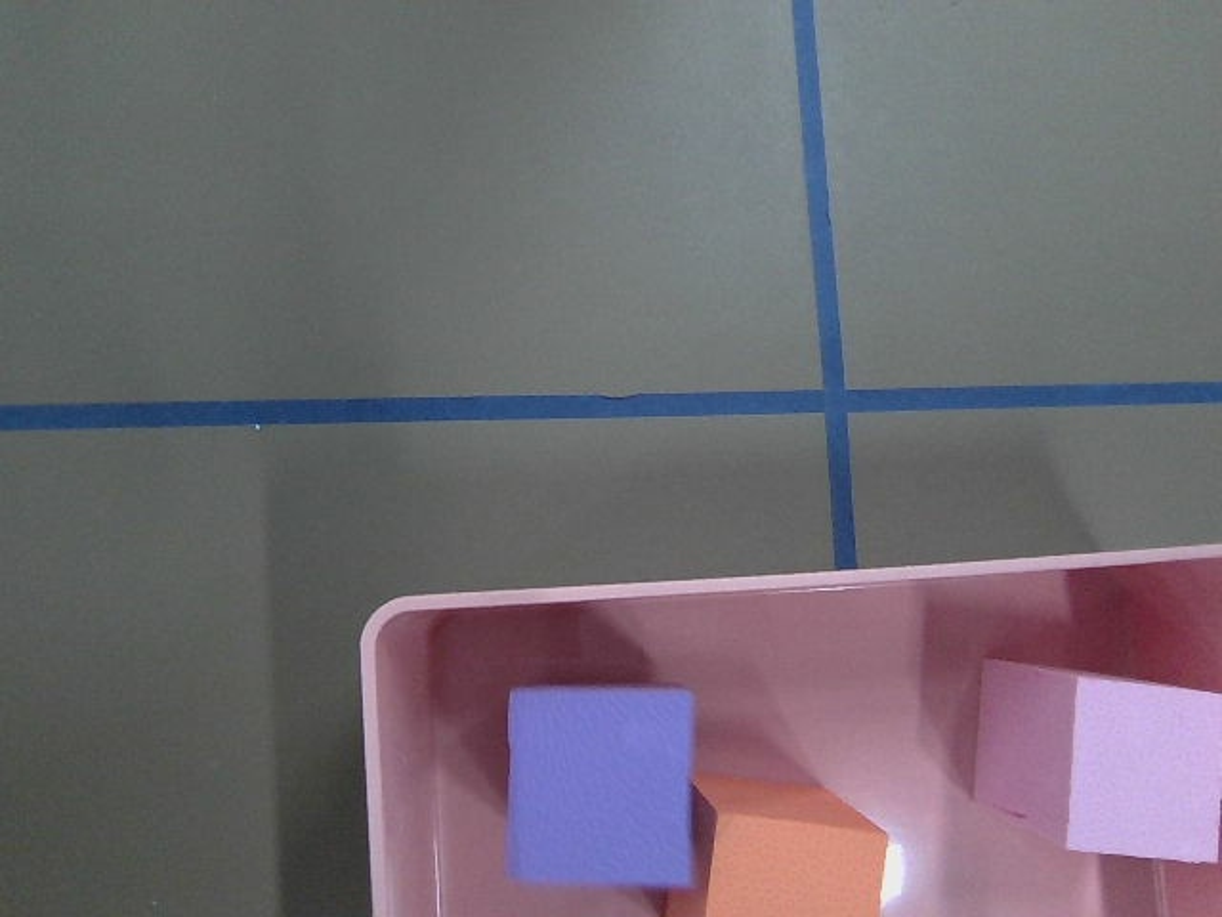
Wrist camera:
From the lens, the purple block at pixel (x=600, y=755) is about 30 centimeters away.
distance from the purple block at pixel (x=600, y=755) to the lilac block at pixel (x=1104, y=763) is roughly 18 centimeters
Width-wise, the purple block at pixel (x=600, y=755) comes in at 6 centimeters.
The depth of the lilac block at pixel (x=1104, y=763) is 32 centimeters.
